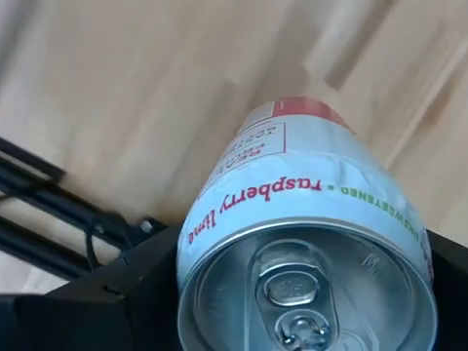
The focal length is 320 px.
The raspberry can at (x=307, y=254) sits 1.5 inches from the gripper's fingertips.
